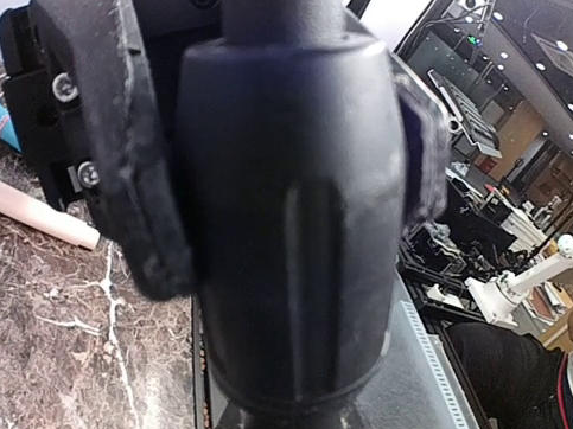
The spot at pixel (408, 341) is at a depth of 71.5 cm.
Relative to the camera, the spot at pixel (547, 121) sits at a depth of 404.6 cm.
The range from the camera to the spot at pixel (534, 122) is 414.3 cm.
